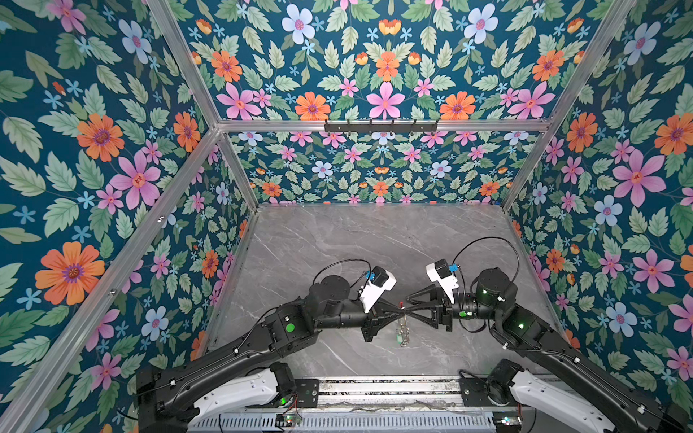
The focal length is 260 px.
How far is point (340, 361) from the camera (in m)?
0.816
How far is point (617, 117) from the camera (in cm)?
72.1
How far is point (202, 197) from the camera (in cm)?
90.9
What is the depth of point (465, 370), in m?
0.798
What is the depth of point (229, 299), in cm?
96.3
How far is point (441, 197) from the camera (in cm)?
124.5
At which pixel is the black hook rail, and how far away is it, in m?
(392, 127), 0.933 m
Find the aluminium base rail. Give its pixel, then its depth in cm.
(431, 391), 76.8 cm
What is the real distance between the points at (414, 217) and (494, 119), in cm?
48.6
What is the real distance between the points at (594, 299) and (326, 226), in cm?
96.1
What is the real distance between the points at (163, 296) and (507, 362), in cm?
94.9
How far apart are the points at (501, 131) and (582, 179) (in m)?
0.313
